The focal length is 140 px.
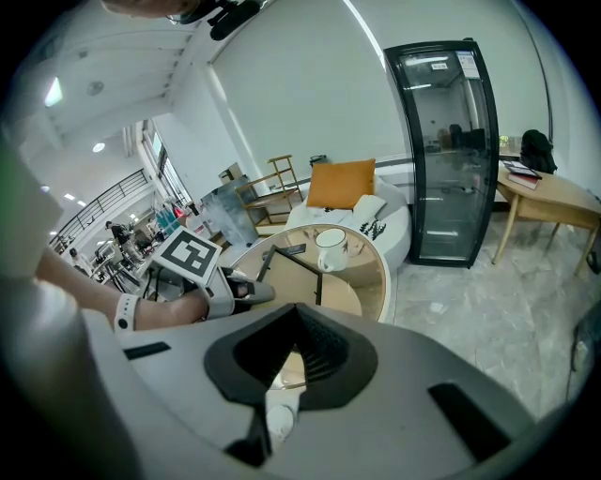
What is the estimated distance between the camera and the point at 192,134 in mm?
1656

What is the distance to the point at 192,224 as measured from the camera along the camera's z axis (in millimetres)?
1888

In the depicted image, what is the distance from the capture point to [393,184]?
3.268ft

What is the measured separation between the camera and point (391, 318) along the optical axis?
0.546 m

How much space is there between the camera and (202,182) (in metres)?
2.308

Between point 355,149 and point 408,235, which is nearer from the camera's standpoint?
point 408,235

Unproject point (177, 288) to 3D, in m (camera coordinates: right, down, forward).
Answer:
(-0.168, 0.071, 0.153)

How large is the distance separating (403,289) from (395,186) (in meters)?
0.823

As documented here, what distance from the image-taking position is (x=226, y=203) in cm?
145.4

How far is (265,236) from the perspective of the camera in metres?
1.724

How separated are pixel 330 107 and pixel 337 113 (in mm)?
92

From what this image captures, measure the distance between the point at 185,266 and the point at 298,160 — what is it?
1.617 meters

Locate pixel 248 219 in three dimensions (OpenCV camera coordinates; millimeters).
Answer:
(-629, -208, 1680)

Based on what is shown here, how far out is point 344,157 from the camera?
1.230m

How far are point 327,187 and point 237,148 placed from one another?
130.7cm

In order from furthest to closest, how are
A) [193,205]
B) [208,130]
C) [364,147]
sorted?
[193,205] > [208,130] > [364,147]

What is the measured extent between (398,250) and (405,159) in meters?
0.988

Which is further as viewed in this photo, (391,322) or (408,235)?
(408,235)

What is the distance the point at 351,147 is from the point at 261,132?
1044mm

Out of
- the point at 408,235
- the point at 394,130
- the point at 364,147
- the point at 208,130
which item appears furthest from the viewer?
the point at 208,130

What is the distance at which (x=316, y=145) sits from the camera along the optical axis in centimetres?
127.5

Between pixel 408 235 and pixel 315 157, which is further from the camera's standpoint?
pixel 315 157

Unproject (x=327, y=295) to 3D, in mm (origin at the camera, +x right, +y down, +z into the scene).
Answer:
(119, 255, 578)
